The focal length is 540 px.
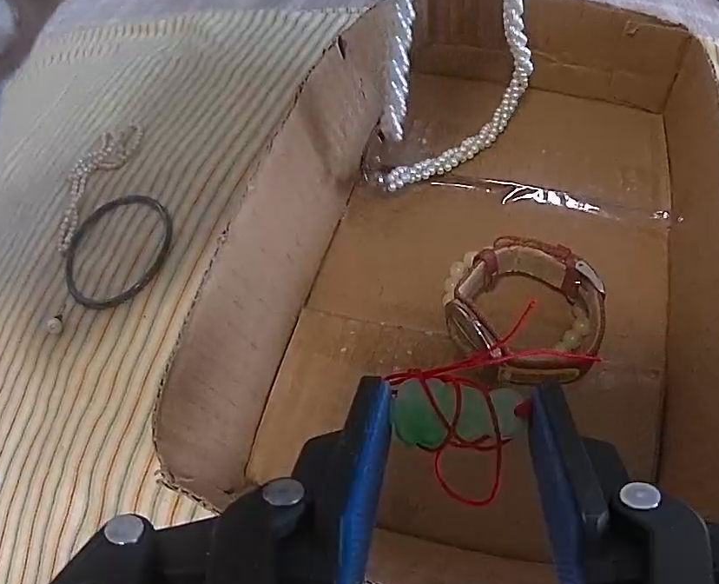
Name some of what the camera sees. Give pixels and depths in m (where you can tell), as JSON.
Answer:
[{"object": "cardboard box", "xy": [709, 206], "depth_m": 0.180}, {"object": "dark bangle", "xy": [120, 251]}]

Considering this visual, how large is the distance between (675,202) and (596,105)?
77mm

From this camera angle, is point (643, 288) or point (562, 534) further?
point (643, 288)

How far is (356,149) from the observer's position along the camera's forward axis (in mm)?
257

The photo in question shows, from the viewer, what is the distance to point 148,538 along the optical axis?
72mm

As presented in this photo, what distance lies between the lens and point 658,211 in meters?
0.222

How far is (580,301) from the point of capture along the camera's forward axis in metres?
0.198

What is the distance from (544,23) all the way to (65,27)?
45.3 centimetres

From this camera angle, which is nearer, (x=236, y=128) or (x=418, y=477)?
(x=418, y=477)

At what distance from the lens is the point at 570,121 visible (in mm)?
258

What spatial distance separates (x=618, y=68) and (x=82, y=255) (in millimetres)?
312

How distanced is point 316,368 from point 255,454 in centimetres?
4.2

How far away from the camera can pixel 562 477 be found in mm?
85

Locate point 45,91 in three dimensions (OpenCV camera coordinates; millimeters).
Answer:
(-269, -156, 369)

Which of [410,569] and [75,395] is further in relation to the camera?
[75,395]

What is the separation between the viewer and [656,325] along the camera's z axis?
199 millimetres

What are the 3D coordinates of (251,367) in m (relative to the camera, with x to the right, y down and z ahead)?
(-0.041, 0.028, 0.199)

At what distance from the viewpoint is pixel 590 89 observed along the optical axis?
0.859 feet
